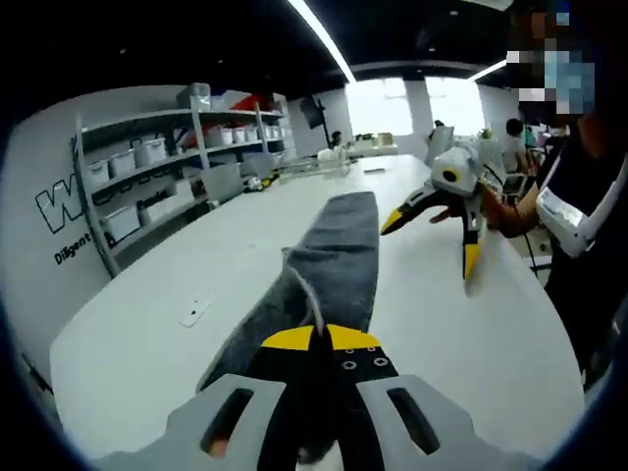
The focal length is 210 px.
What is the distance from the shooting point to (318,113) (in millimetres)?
1918

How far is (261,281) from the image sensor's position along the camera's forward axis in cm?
36.7

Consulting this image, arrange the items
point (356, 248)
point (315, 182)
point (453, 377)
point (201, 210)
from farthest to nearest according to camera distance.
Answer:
point (201, 210)
point (315, 182)
point (356, 248)
point (453, 377)

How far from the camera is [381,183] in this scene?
0.86 m

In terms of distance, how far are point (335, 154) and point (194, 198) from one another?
1969 mm

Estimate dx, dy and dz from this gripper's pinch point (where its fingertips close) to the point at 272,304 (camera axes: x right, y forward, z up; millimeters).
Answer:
(-67, 172, -55)

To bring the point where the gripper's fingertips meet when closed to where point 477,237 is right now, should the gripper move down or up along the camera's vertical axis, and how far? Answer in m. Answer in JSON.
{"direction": "up", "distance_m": 0.045}

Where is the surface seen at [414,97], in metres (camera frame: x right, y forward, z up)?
(2.775, 4.597, 3.945)

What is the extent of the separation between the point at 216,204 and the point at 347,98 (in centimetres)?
530.1

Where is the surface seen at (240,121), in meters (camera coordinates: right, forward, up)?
(-1.506, 3.425, 2.198)

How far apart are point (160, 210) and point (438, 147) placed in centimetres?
252.6

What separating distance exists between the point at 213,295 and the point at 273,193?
79.4cm

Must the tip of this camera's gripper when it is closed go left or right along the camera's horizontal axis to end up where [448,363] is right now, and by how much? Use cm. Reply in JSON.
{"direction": "right", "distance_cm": 13.9}

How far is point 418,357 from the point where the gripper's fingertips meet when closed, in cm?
14.4

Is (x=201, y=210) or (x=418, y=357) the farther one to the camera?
(x=201, y=210)

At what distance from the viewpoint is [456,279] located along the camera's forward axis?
263mm

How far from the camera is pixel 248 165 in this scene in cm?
296.3

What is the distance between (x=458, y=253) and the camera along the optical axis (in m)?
0.32

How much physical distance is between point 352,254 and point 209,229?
616 millimetres

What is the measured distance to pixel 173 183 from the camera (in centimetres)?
199.9

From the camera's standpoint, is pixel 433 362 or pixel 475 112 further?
pixel 475 112

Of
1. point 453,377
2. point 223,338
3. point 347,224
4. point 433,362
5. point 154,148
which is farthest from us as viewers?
point 154,148

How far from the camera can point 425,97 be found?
14.734 feet

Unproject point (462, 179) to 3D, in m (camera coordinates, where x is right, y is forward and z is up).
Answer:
(0.208, 0.241, 0.080)

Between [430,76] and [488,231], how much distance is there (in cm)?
643.2

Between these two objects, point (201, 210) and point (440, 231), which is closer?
point (440, 231)

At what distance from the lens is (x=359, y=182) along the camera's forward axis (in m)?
0.94
